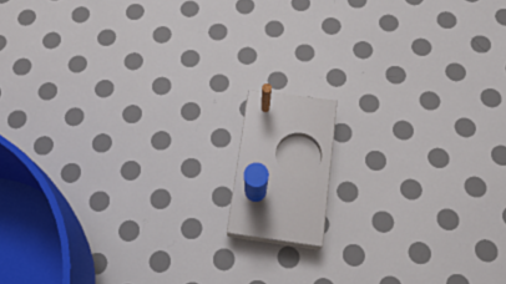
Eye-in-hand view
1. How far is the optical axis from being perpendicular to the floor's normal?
about 71°
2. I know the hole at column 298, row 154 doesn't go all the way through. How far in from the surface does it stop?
about 5 millimetres
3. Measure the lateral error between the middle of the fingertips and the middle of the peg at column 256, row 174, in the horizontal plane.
about 66 millimetres
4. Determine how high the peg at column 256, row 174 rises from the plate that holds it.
about 33 millimetres
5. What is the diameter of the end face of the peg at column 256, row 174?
about 12 millimetres
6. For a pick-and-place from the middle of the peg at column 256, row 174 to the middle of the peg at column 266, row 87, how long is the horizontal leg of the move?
about 47 millimetres
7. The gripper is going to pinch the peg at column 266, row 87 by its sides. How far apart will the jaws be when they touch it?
about 5 millimetres
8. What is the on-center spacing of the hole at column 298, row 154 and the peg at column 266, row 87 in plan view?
about 32 millimetres
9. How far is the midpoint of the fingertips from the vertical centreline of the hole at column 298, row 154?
about 90 millimetres
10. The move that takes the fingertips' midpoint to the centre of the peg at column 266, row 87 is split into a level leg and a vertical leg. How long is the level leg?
about 113 millimetres
